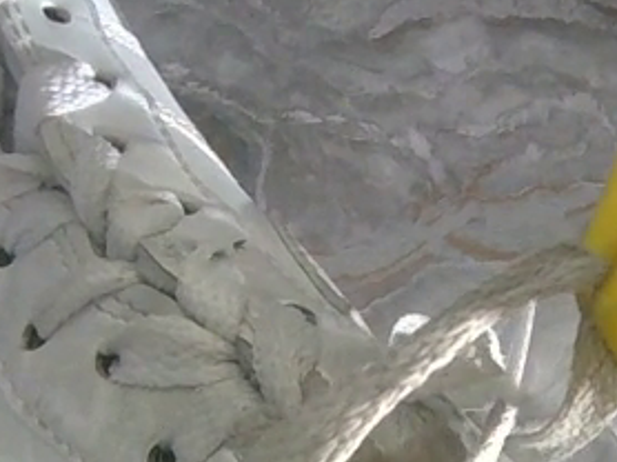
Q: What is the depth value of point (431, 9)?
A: 25.4 centimetres, roughly.
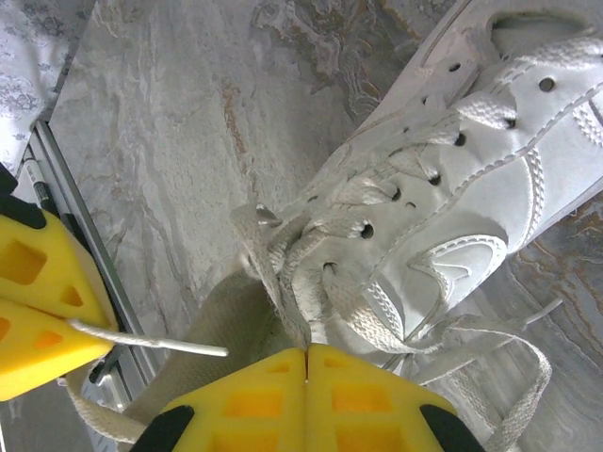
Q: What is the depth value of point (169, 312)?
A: 30.9 centimetres, roughly.
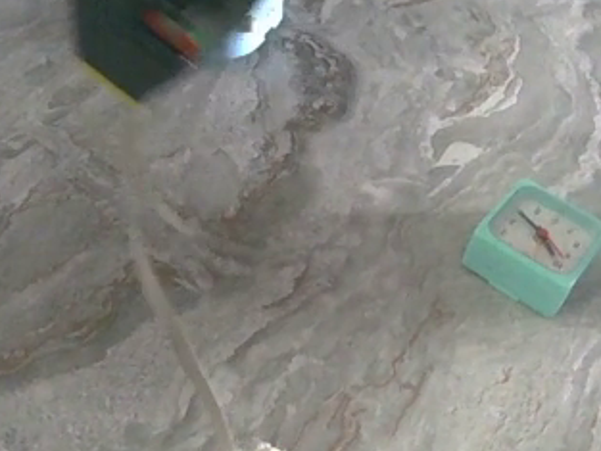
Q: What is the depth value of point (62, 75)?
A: 55.6 centimetres, roughly.
